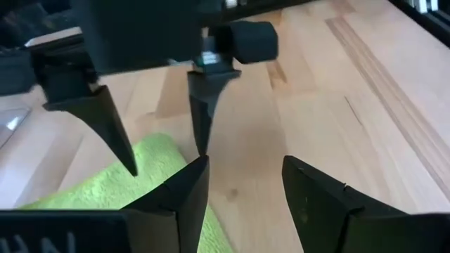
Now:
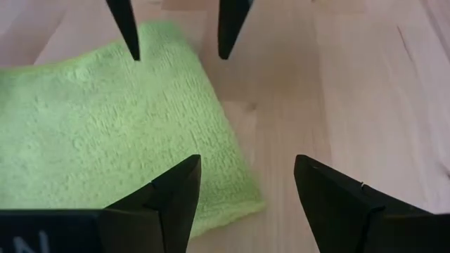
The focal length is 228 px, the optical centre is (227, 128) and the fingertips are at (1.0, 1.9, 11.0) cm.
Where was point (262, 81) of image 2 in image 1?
[240, 167]
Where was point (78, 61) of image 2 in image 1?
[93, 180]
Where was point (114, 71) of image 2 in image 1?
[121, 184]
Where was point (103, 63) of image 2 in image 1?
[112, 179]
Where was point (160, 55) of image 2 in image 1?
[154, 166]
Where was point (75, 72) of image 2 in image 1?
[91, 190]
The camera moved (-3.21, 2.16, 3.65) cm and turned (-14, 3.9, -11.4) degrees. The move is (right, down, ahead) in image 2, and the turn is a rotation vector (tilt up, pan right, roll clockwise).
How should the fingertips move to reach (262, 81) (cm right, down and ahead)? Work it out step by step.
Same point in image 1: (240, 167)
Lens distortion: small
Corrected for the turn = (240, 167) rotated by (14, -3.9, 11.4) degrees = (222, 111)
Parallax in x = 222 − 262 = -40 px
Pixels from centre = 222 − 227 = -5 px
Depth = (focal length × move right − pixels from centre × move ahead) ÷ parallax = (228 × (-3.21) − (-5) × 3.65) ÷ (-40) = (-731.88 − (-18.25)) ÷ (-40) = -713.63 ÷ (-40) = 17.8 cm
Right of the camera = (x − centre x) × depth ÷ focal length = (262 − 227) × 17.8 ÷ 228 = 2.7 cm
Down from the camera = (y − centre y) × depth ÷ focal length = (81 − 128) × 17.8 ÷ 228 = -3.7 cm
Offset = (right, down, depth) − fingertips = (2.7, -3.7, 17.8) − (1.0, 1.9, 11.0) = (1.7, -5.6, 6.8) cm
Between the fingers? no
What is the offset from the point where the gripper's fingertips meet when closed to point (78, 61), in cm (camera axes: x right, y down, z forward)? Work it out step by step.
Same point in image 1: (93, 180)
Lens distortion: small
Corrected for the turn = (93, 180) rotated by (14, -3.9, 11.4) degrees = (71, 95)
Parallax in y = 95 − 61 = 34 px
Pixels from centre = 95 − 128 = -33 px
Depth = (focal length × move down − pixels from centre × move ahead) ÷ parallax = (228 × 2.16 − (-33) × 3.65) ÷ 34 = (492.48 − (-120.45)) ÷ 34 = 612.93 ÷ 34 = 18.0 cm
Right of the camera ≈ -11.9 cm
Down from the camera ≈ -5.4 cm
Offset = (right, down, depth) − fingertips = (-11.9, -5.4, 18.0) − (1.0, 1.9, 11.0) = (-12.9, -7.3, 7.0) cm
Between the fingers? no
